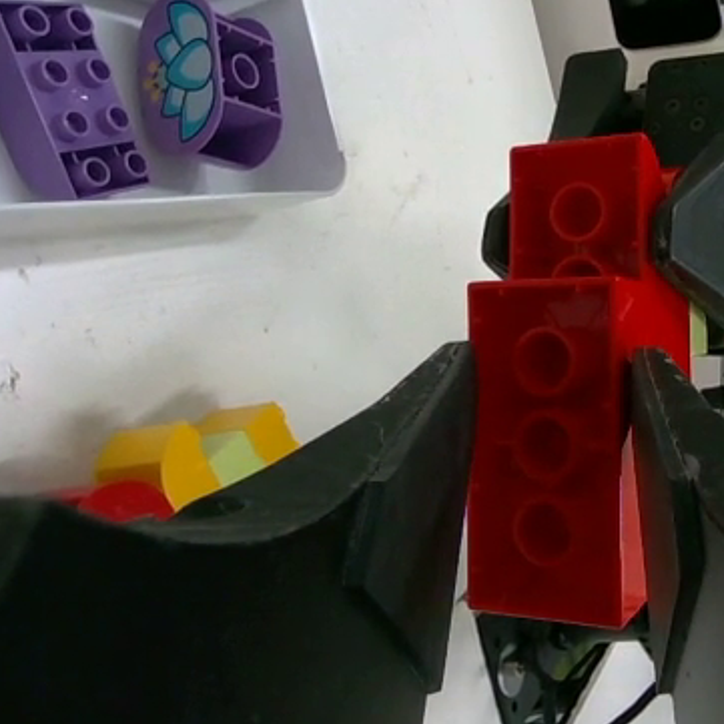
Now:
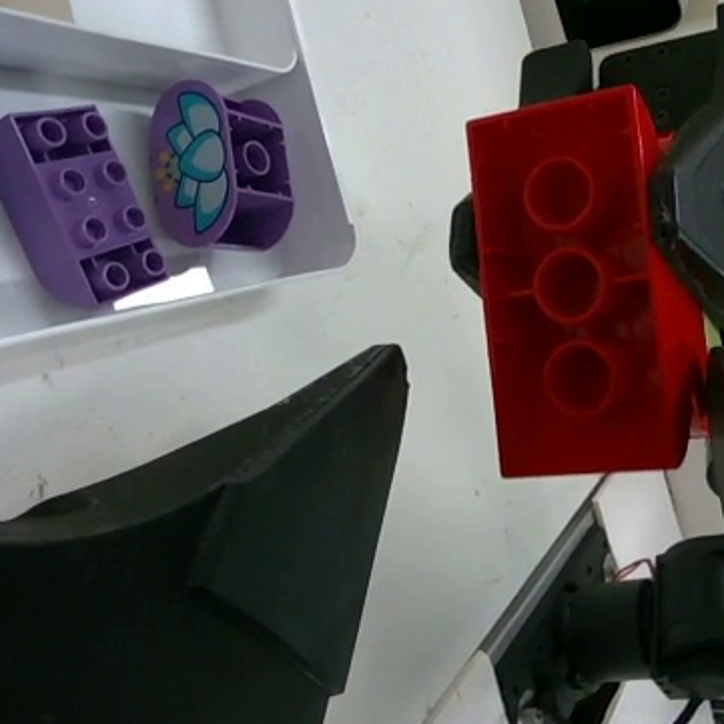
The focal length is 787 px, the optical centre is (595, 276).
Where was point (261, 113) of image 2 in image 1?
[252, 28]
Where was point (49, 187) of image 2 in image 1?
[30, 76]
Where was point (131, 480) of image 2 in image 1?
on the gripper
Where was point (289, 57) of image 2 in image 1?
out of view
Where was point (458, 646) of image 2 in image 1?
hidden
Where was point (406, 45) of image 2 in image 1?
out of view
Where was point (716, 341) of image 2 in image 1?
moved
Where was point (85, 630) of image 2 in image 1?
on the gripper
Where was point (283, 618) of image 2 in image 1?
on the gripper
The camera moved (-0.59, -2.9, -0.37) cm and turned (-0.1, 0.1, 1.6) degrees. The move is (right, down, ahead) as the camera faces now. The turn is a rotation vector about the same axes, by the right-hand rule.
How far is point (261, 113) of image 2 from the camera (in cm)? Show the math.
Match in image 1: (252, 28)
Lens distortion: small
With the camera's turn undone = (252, 28) rotated by (0.1, -0.1, -1.6) degrees = (243, 36)
Parallax in y = 36 − 113 = -77 px
Pixels from centre = 36 − 276 = -240 px
Depth = (focal length × move down − pixels from centre × move ahead) ÷ parallax = (787 × (-2.9) − (-240) × (-0.37)) ÷ (-77) = (-2282.3 − 88.8) ÷ (-77) = -2371.1 ÷ (-77) = 30.8 cm
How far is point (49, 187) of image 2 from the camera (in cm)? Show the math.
Match in image 1: (30, 76)
Lens distortion: too large to triangulate
Depth ≈ 23.9 cm
